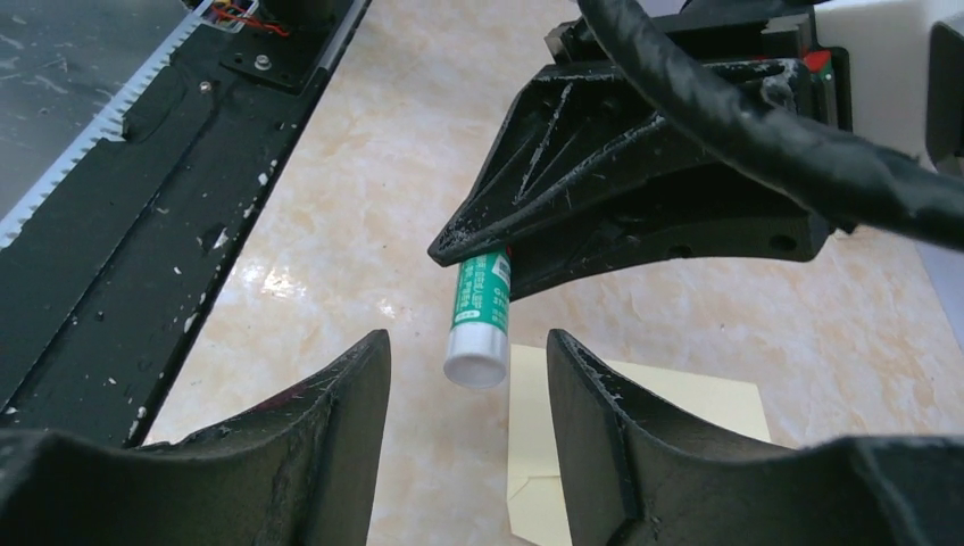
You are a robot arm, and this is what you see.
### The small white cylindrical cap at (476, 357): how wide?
about 1.8 centimetres

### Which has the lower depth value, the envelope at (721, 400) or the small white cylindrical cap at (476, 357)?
the small white cylindrical cap

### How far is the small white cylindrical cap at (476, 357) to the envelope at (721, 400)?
about 32.6 centimetres

